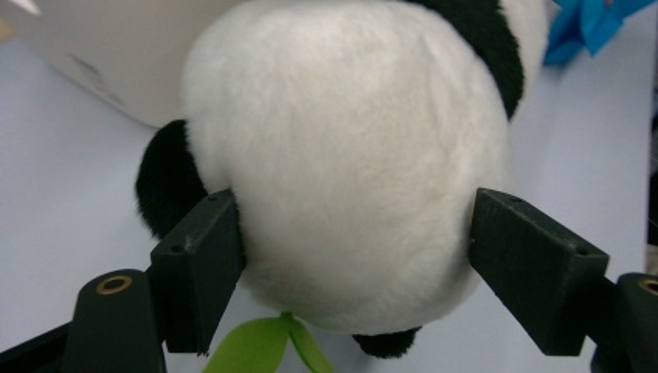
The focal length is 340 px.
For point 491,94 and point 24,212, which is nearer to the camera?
point 491,94

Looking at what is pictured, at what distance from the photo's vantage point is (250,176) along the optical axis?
8.8cm

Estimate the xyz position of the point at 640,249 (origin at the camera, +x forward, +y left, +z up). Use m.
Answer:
(0.209, -0.196, -0.040)

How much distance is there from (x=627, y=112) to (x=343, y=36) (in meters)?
0.291

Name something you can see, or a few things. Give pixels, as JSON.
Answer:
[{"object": "green leaf", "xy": [264, 345]}]

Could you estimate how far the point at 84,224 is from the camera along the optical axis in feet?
0.684

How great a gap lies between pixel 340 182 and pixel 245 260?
0.129 ft

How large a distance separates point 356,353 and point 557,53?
0.267m

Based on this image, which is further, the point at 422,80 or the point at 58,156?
the point at 58,156

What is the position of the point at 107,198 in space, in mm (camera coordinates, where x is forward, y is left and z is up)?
(217, 143, -8)

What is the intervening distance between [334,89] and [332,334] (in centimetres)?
14.5

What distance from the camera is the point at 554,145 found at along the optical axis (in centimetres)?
24.5

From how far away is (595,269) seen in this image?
62 millimetres

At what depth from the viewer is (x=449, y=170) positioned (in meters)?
0.089

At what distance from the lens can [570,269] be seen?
0.203 ft

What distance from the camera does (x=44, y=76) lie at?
266 millimetres

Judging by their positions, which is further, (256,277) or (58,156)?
(58,156)

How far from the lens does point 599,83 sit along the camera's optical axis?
0.900ft
